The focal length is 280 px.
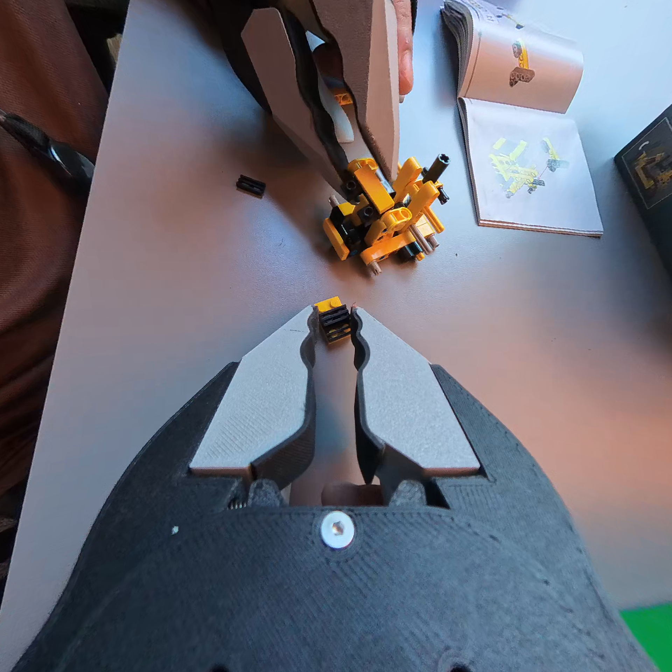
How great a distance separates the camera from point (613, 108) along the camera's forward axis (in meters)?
0.26

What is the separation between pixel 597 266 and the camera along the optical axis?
0.668 ft

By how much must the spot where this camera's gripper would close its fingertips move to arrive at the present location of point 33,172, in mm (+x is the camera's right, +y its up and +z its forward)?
(-191, 90, 26)

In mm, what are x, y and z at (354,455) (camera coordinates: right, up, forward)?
(9, -61, 143)

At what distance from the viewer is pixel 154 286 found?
5.96 inches

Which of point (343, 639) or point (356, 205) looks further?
point (356, 205)

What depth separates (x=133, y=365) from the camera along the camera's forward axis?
0.14 metres

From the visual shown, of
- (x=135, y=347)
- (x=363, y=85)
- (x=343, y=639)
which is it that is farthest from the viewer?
(x=135, y=347)

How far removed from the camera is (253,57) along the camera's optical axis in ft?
0.47

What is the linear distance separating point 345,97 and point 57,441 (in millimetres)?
265

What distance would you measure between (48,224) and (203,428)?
0.719 ft

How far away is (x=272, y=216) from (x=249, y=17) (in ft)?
0.29

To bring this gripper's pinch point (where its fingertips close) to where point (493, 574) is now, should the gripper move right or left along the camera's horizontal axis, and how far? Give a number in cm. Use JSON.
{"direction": "right", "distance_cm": 2.5}

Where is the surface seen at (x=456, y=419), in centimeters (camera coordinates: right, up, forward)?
(3.2, -2.2, 7.6)

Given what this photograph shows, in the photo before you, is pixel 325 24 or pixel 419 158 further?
pixel 419 158

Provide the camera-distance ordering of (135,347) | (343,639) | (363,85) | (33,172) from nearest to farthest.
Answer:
(343,639) < (363,85) < (135,347) < (33,172)

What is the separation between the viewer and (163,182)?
0.17 m

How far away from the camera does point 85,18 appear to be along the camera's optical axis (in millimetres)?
268

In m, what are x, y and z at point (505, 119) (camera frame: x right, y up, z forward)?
(0.137, 0.175, 0.228)

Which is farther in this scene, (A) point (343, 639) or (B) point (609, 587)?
(B) point (609, 587)

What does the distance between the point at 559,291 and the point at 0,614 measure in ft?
1.06

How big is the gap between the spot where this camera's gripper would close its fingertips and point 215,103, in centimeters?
17.0

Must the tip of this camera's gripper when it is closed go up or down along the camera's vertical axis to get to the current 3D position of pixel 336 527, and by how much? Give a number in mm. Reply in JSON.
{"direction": "down", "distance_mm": 49}

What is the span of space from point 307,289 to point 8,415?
0.813 ft

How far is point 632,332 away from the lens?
192 millimetres

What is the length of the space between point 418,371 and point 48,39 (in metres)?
0.31

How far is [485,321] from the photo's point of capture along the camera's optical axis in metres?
0.18
